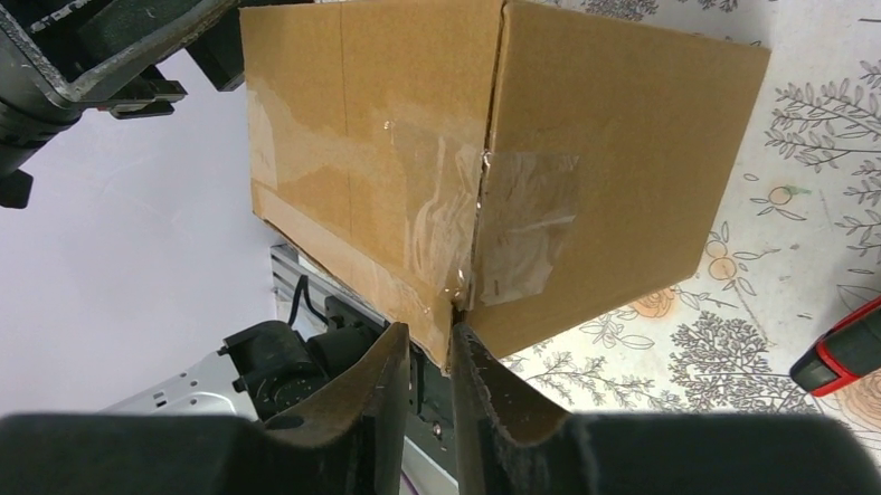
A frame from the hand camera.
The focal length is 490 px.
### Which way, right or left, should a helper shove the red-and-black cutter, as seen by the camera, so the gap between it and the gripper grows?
Right

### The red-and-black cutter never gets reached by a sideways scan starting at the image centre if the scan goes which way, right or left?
Left

